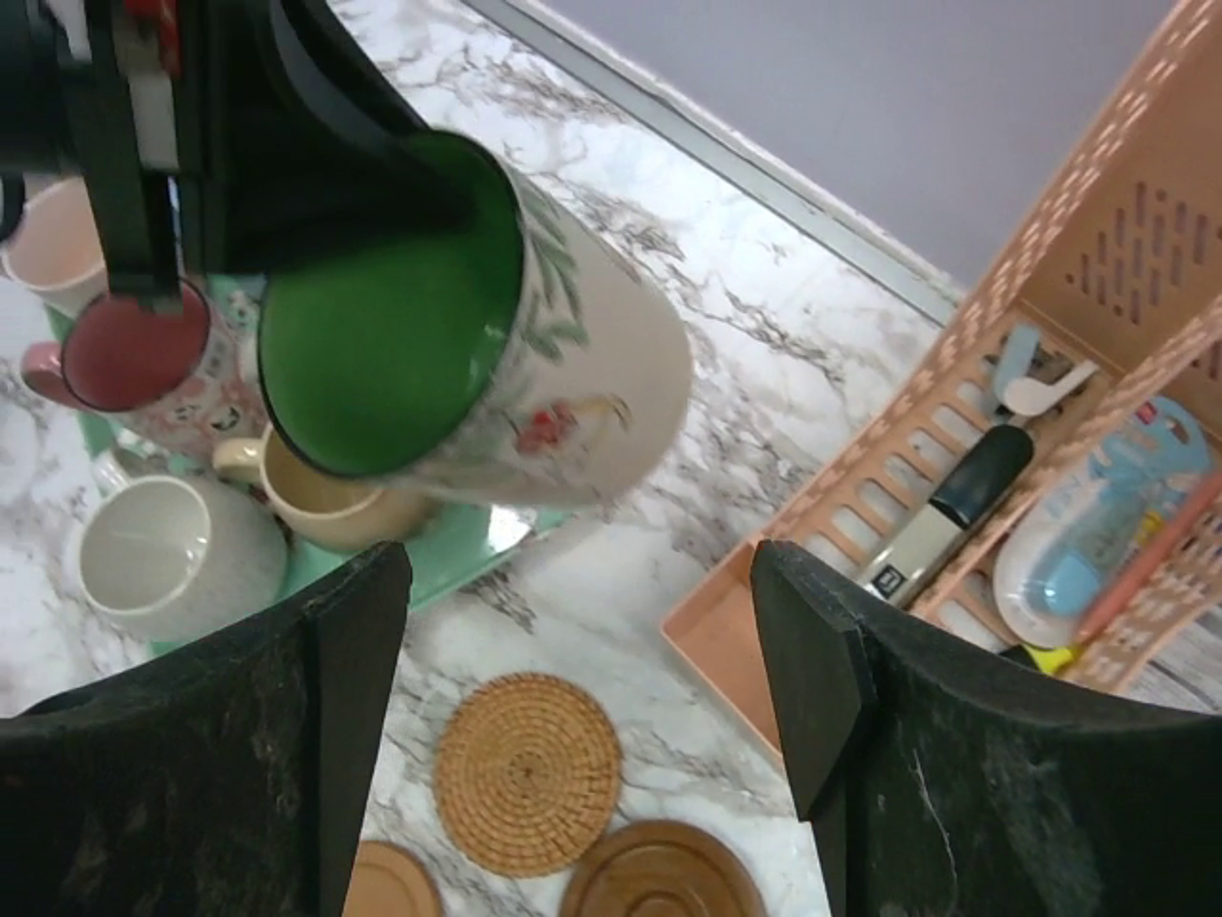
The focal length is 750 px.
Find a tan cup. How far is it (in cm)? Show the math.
Position in the image: (337, 524)
Opposite edges: (215, 451), (407, 535)
Size in the image = √((407 − 215)² + (535 − 451)²) = 210 px
True size ≈ 12.1 cm
Distance from the camera = focal length × true size / size in the image = 750 × 12.1 / 210 = 43.2 cm
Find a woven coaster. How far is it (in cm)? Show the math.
Position in the image: (527, 759)
Opposite edges: (526, 675), (526, 875)
Size in the image = 875 − 675 = 200 px
True size ≈ 10.5 cm
Distance from the camera = focal length × true size / size in the image = 750 × 10.5 / 200 = 39.4 cm
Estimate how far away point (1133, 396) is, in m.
0.328
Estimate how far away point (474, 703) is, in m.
0.437
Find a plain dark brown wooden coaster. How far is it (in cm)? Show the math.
Position in the image: (655, 868)
Opposite edges: (577, 869), (745, 869)
Size in the image = 745 − 577 = 168 px
True size ≈ 8.8 cm
Distance from the camera = focal length × true size / size in the image = 750 × 8.8 / 168 = 39.3 cm
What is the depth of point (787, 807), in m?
0.405
